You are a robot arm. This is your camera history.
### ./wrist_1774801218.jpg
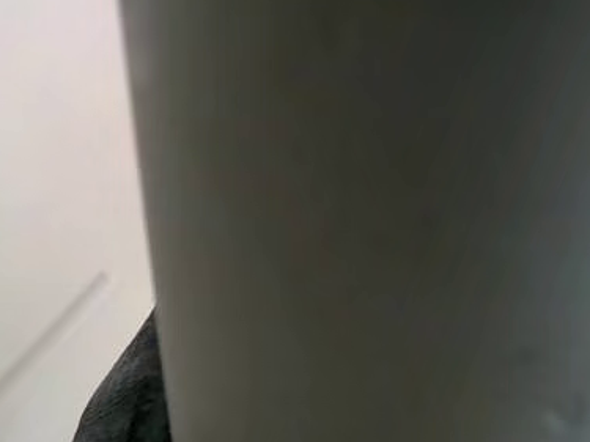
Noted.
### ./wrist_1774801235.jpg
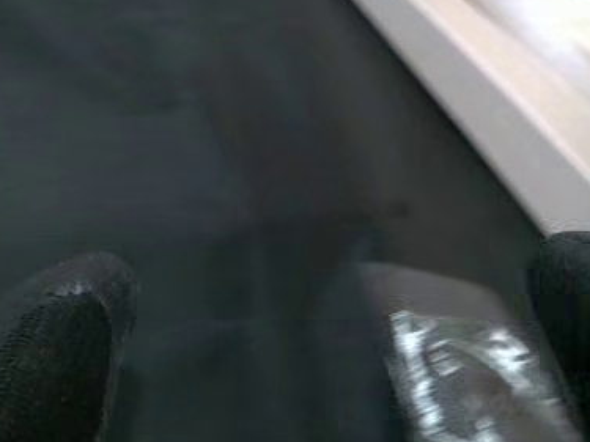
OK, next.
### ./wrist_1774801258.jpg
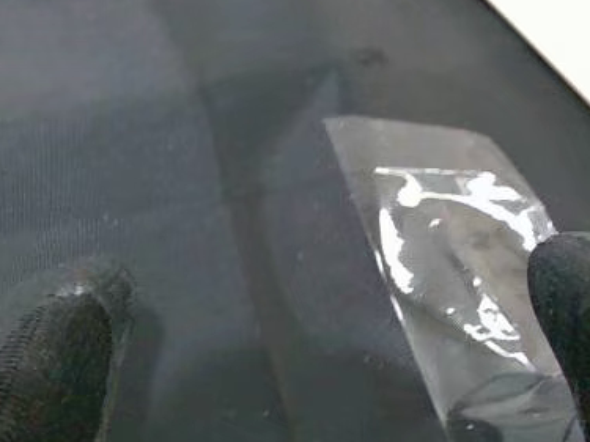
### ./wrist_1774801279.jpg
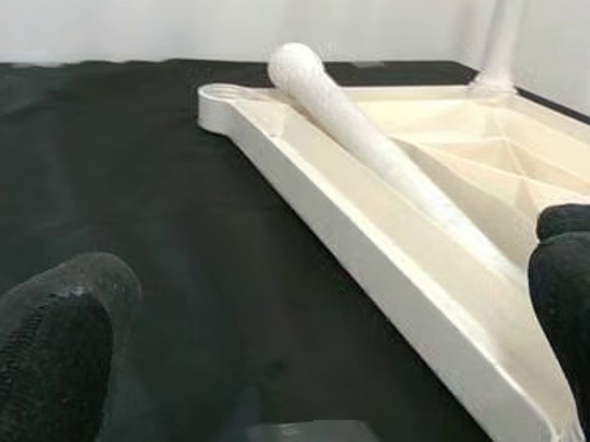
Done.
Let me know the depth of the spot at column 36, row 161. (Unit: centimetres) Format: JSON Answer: {"result_cm": 48.2}
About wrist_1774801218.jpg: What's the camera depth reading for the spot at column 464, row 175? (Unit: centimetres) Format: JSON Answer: {"result_cm": 5.1}
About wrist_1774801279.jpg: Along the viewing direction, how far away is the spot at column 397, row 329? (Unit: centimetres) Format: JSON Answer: {"result_cm": 35.5}
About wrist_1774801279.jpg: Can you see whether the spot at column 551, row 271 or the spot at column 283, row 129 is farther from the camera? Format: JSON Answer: {"result": "spot at column 283, row 129"}
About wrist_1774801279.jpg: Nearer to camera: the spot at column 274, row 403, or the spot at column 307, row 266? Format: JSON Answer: {"result": "spot at column 274, row 403"}
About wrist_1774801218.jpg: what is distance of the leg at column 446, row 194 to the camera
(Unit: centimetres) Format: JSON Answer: {"result_cm": 5.1}
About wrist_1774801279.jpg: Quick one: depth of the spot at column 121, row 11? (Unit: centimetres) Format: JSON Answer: {"result_cm": 77.2}
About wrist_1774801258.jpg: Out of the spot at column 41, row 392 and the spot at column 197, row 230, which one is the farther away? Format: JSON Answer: {"result": "spot at column 197, row 230"}
